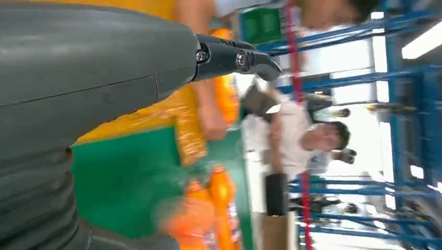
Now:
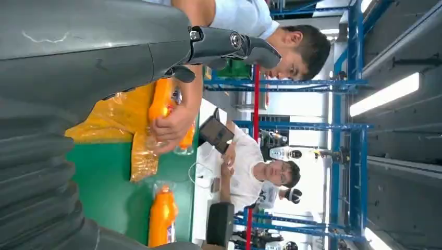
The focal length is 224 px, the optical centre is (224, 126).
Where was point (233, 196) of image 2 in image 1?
[285, 166]
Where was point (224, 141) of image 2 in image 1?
[268, 112]
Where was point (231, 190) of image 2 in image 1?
[282, 161]
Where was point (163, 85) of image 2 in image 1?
hidden
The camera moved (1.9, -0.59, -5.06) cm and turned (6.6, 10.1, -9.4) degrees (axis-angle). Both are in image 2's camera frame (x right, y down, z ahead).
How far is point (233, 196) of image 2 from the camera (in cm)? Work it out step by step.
Match in image 1: (285, 166)
Lens distortion: small
Corrected for the turn = (285, 166) rotated by (-6.6, -10.1, 9.4) degrees = (236, 198)
Shift in x = 236 - 233 = 3 px, too small to triangulate
Estimated depth ≈ 142.7 cm
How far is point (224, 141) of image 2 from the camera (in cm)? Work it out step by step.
Match in image 1: (268, 112)
Lens distortion: small
Corrected for the turn = (268, 112) rotated by (-6.6, -10.1, 9.4) degrees = (228, 142)
Shift in x = 228 - 224 = 4 px, too small to triangulate
Estimated depth ≈ 103.4 cm
